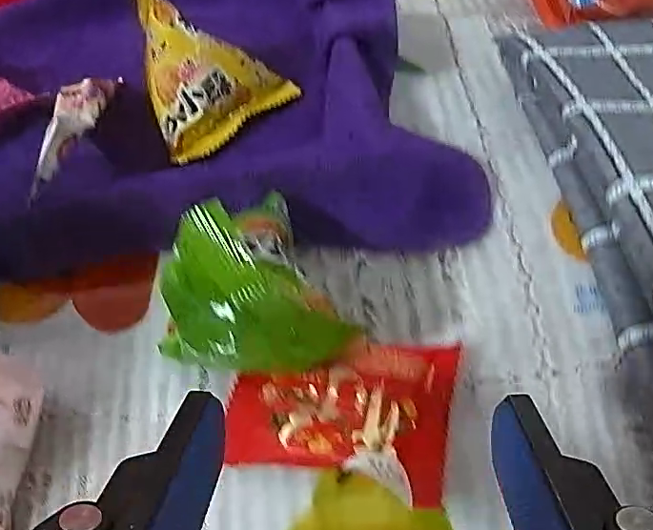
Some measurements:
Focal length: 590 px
Tell me the distance from the viewpoint to point x=610, y=452. (Unit: mm)
Answer: Around 170 millimeters.
Give me the depth of point x=429, y=523. (Unit: mm)
Answer: It's roughly 167 millimeters from the lens.
Camera-to-point x=315, y=355 range in mm?
Answer: Estimated at 175 millimeters.
Let me know the depth of point x=544, y=258. (Unit: mm)
Answer: Somewhere near 214 millimeters.
Work out how far point x=570, y=15 is from the camera's viewpoint. (Unit: mm)
Answer: I'd estimate 274 millimeters.
Estimate the distance from the camera to point x=400, y=249. (Unit: mm)
Answer: The camera is 224 millimeters from point x=400, y=249.
